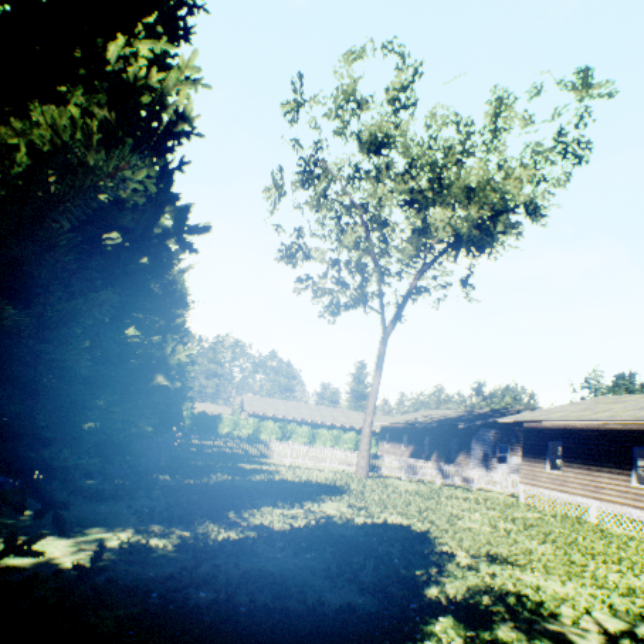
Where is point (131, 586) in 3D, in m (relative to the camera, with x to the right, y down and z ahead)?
(-2.36, 3.28, 5.21)

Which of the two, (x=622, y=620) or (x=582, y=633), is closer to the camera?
(x=582, y=633)

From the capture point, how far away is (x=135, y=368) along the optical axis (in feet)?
28.5

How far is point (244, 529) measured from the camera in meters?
8.90

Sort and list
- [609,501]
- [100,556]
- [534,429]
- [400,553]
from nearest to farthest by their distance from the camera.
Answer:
[100,556] → [400,553] → [609,501] → [534,429]

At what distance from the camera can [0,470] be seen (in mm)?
3067

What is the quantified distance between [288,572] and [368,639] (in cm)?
228

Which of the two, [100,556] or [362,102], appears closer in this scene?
[100,556]

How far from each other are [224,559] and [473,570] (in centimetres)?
482

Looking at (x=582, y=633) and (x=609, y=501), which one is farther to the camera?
(x=609, y=501)

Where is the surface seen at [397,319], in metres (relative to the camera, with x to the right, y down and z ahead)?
(4.55, 0.04, 28.00)

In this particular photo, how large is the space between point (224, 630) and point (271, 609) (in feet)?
3.14

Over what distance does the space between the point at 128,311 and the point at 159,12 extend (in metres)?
1.82

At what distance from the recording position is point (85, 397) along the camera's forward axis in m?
1.09

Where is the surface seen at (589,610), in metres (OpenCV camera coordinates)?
(4.26, 4.64, 7.01)

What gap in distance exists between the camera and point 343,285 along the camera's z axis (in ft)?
89.8

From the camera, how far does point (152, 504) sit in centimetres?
1006

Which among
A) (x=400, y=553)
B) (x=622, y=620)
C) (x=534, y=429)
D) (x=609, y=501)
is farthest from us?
(x=534, y=429)

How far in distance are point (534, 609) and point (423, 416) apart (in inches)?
1615

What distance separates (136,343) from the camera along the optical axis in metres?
8.51

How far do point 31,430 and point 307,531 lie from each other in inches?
311

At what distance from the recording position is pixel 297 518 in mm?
10871

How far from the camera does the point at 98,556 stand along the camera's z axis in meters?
2.33
